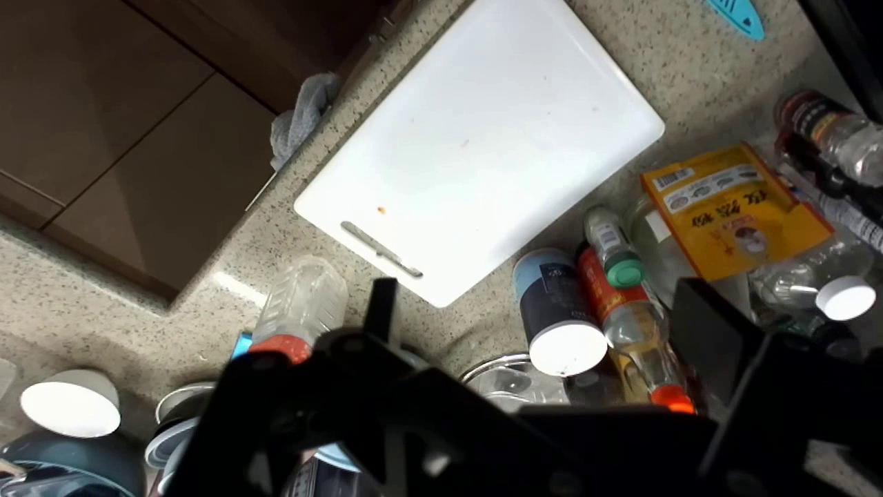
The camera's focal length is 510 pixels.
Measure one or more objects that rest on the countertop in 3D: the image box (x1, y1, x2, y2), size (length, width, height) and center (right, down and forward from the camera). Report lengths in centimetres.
clear plastic bottle: [584, 205, 644, 289]; [4.0, 3.5, 11.6]; [19.9, -0.7, 59.0] cm

